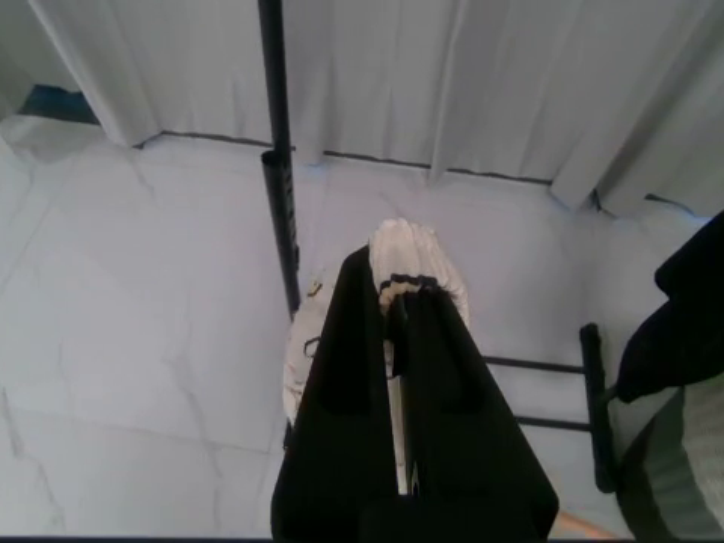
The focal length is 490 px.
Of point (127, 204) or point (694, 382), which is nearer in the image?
point (694, 382)

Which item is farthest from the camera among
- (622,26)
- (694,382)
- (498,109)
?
(498,109)

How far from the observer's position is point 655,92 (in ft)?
3.907

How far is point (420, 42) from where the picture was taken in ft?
4.112

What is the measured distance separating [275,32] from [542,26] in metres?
0.991

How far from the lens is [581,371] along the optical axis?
1.273m

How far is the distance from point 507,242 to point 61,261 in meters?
1.275

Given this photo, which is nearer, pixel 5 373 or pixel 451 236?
pixel 5 373

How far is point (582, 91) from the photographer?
1.307 meters

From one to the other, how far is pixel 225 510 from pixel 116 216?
2.874ft

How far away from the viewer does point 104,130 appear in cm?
142.9

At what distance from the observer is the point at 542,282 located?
55.44 inches

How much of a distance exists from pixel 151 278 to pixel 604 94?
129.3cm

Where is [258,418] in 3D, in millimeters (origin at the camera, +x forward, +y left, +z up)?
(1166, 248, -354)

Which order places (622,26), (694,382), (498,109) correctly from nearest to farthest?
(694,382), (622,26), (498,109)

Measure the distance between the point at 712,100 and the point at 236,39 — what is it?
3.819 feet

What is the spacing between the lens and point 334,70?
1349 millimetres

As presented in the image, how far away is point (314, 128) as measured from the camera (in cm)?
146.5

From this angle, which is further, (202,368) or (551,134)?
(551,134)

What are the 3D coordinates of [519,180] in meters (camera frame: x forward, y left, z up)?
(1.586, -0.500, 0.290)

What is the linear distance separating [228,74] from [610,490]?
1453mm

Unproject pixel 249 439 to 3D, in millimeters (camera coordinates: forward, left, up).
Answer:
(1139, 264, -396)

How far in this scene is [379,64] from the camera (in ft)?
4.341
